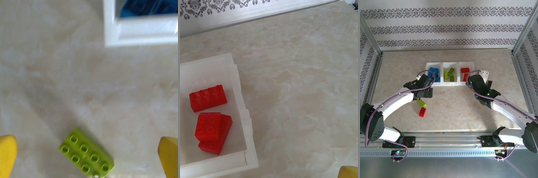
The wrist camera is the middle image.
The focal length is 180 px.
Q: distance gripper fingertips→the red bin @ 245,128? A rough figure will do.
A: Approximately 0.14 metres.
